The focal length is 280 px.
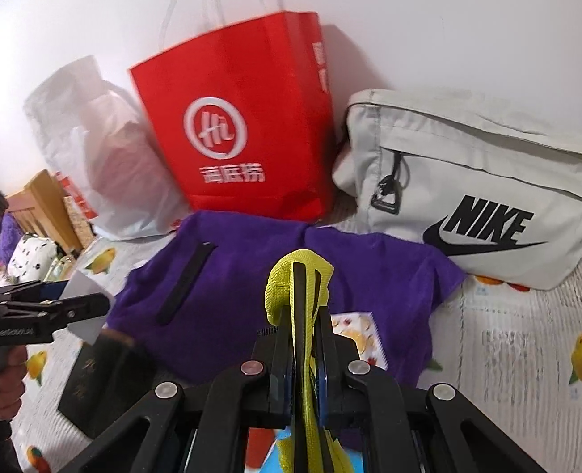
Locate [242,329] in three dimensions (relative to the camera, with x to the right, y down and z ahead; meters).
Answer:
(-0.051, 0.097, 0.277)

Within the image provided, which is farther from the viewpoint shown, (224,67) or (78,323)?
(224,67)

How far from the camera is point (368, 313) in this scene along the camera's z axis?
0.857 ft

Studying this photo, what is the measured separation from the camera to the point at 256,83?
25.5 cm

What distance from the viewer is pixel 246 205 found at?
0.381 meters

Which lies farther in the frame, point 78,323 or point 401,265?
point 401,265

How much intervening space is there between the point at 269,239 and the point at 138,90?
27.4 centimetres

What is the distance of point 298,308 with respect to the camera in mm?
96

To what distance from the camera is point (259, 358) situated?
0.263ft

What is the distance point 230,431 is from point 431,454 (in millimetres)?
49

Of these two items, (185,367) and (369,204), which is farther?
(369,204)

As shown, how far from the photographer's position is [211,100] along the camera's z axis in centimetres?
28.0

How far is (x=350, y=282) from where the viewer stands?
0.926 ft

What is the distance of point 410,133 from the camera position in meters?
0.236

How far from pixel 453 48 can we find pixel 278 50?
22.9 cm

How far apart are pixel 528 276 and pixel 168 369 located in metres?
0.398

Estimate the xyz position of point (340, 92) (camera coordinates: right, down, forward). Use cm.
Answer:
(6.7, -20.1, 34.3)

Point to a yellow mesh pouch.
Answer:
(299, 278)
